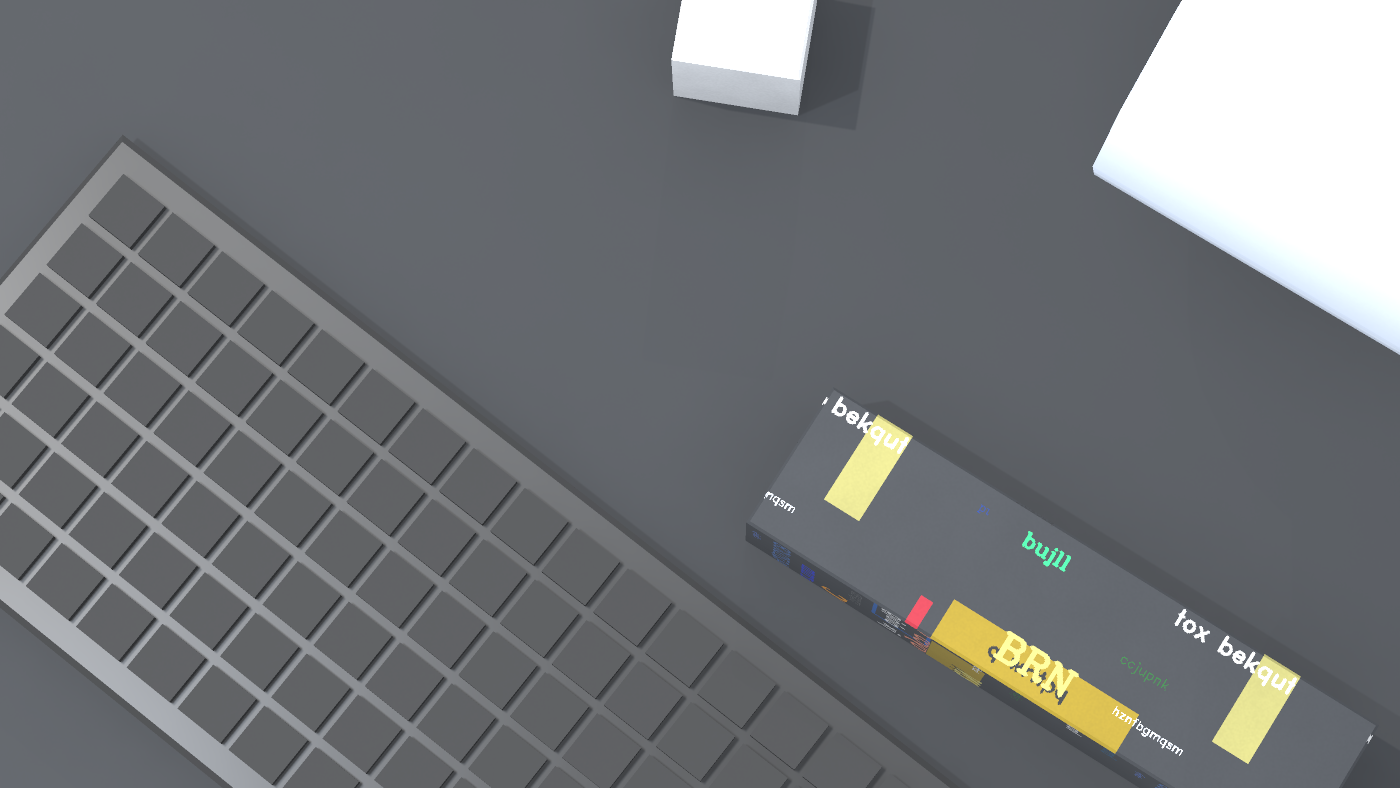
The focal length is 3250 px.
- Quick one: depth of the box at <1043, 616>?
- The image puts the box at <1043, 616> at a depth of 91.0 centimetres.
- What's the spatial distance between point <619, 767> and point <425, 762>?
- The 3D distance between point <619, 767> and point <425, 762> comes to 5.5 centimetres.
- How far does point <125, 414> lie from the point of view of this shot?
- Relative to the camera, point <125, 414> sits at a depth of 94.5 centimetres.
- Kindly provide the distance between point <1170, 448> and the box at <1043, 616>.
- Point <1170, 448> and the box at <1043, 616> are 7.7 centimetres apart.
